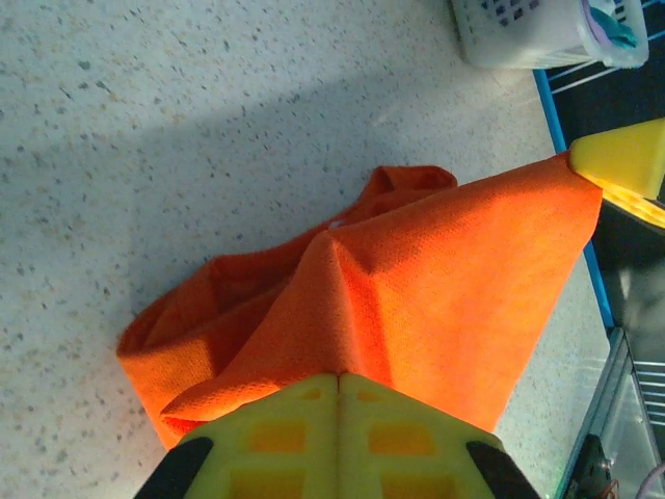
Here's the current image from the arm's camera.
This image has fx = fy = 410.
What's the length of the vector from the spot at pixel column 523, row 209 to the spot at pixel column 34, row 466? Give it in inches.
Around 8.3 inches, point to point.
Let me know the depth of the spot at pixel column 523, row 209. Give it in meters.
0.175 meters or so.
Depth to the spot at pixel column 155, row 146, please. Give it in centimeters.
The spot at pixel column 155, row 146 sits about 17.8 centimeters away.
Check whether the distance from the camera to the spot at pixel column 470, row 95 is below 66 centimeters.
Yep
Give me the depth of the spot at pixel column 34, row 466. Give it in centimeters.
Looks like 13.8 centimeters.
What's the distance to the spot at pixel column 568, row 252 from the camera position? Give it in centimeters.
Approximately 18.9 centimeters.
